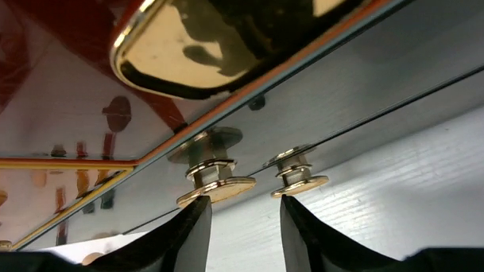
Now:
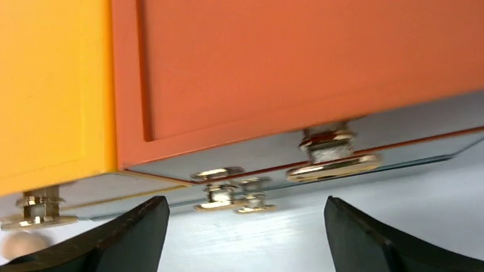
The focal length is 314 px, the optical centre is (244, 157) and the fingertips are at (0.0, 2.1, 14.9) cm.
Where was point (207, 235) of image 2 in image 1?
[257, 230]
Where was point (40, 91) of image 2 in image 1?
out of view
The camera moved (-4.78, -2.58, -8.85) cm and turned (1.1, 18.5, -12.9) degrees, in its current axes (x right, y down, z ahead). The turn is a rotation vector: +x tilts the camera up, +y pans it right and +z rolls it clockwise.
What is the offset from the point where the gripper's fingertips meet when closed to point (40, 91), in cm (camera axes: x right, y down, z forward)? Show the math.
Same point in image 1: out of view, so can't triangulate
Depth ~ 14.4 cm
Right of the camera ~ -9.5 cm
Down from the camera ~ -3.1 cm
From the fingertips = (right, down, depth) - fingertips = (-9.5, -3.1, 14.4) - (0.0, 2.1, 14.9) = (-9.5, -5.2, -0.5) cm
Between the fingers? no
